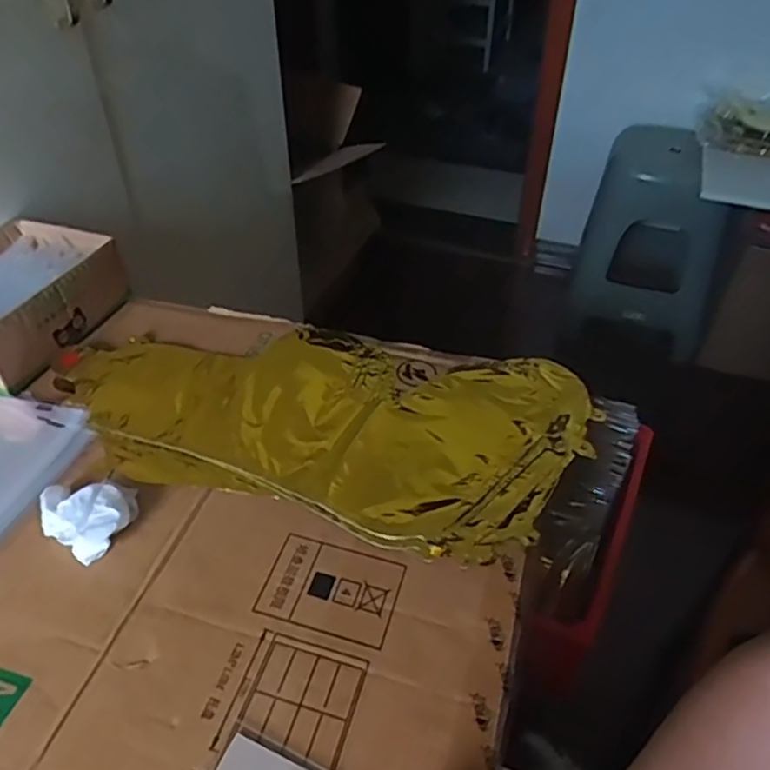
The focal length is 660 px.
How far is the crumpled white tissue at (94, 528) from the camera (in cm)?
47.8
